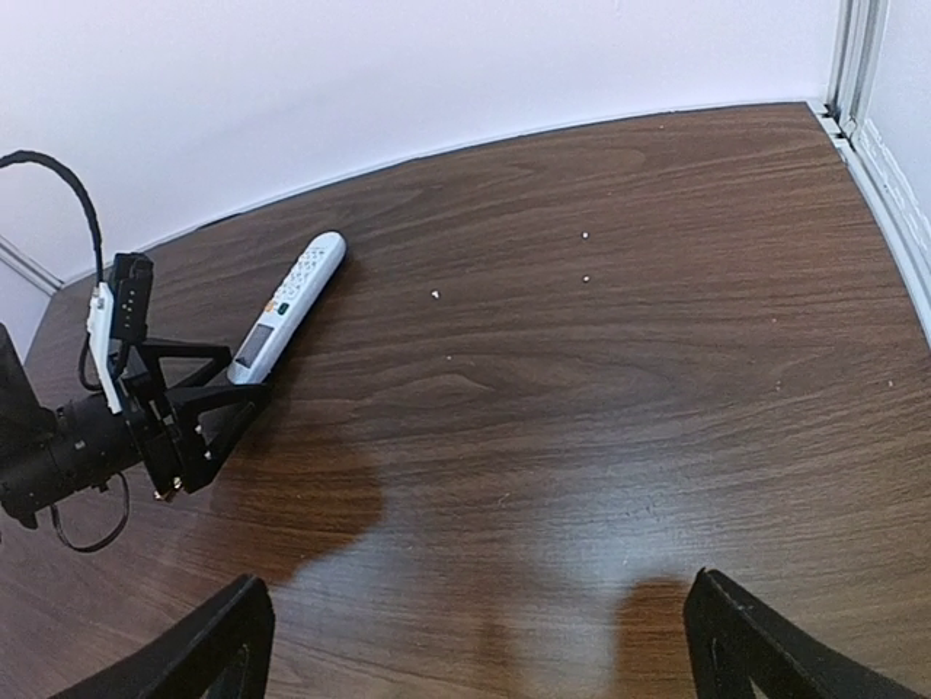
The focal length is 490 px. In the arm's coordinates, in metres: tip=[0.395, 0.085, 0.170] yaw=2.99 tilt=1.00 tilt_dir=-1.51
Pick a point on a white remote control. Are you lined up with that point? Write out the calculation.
White remote control: pixel (256, 357)
Going straight down, the gripper lands at: (583, 611)
Gap right in the image ≈ -0.214 m
Gap up in the image ≈ 0.175 m
Image right, in the arm's axes = (cos(yaw), sin(yaw)) = (cos(2.99), sin(2.99)) = (-0.989, 0.151)
Image up, in the arm's axes = (-sin(yaw), cos(yaw)) = (-0.151, -0.989)
Move = gap right × image right + gap up × image up = -0.214 × (-0.989, 0.151) + 0.175 × (-0.151, -0.989) = (0.185, -0.205) m
New position = tip + move = (0.395, 0.085) + (0.185, -0.205) = (0.580, -0.120) m
Distance to move = √(0.185² + (-0.205)²) = 0.276 m
Lined up (within 0.02 m)? 0.276 ≥ 0.02, so no
